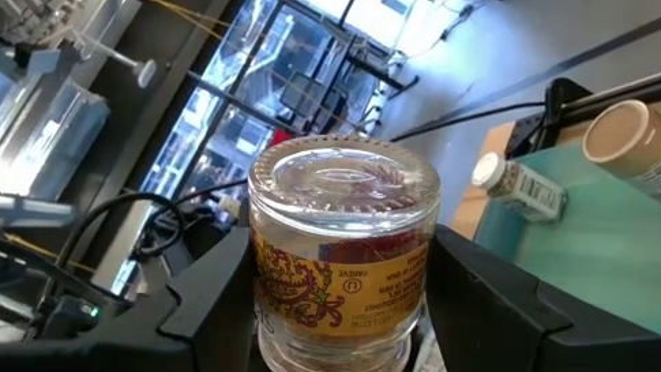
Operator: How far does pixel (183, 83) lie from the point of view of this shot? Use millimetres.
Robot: Approximately 3713 millimetres
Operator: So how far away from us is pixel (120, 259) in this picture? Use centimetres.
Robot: Approximately 404.3 centimetres
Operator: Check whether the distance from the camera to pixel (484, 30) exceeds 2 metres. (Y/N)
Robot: Y
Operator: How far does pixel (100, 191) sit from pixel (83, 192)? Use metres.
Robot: Approximately 0.134 metres
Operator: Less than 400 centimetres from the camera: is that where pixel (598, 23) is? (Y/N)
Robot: Y
